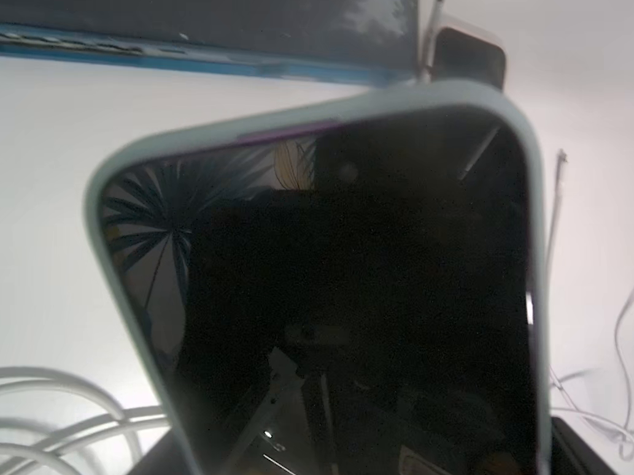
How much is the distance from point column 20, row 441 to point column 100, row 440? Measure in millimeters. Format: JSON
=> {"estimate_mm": 36}
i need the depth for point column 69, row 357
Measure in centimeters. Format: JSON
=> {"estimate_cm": 24.4}
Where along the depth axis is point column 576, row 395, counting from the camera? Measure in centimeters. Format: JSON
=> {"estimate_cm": 39.7}
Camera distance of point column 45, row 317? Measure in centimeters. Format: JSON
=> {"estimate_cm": 23.7}
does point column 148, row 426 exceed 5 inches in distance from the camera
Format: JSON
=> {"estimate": true}
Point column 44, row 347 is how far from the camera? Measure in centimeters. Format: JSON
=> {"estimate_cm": 23.9}
